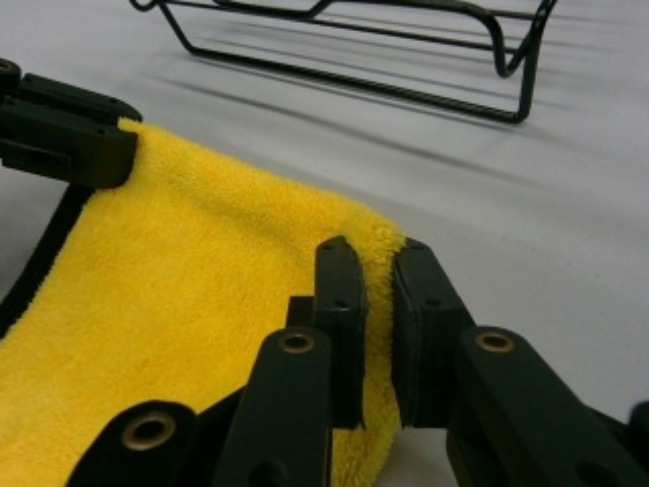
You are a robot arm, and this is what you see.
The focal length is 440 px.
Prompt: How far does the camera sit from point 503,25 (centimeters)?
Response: 20.2

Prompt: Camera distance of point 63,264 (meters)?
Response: 0.180

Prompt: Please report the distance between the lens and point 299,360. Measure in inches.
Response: 2.5

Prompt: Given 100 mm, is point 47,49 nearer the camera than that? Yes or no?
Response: No.

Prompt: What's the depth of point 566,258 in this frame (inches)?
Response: 5.3

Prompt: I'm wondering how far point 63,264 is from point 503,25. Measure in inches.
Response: 8.7

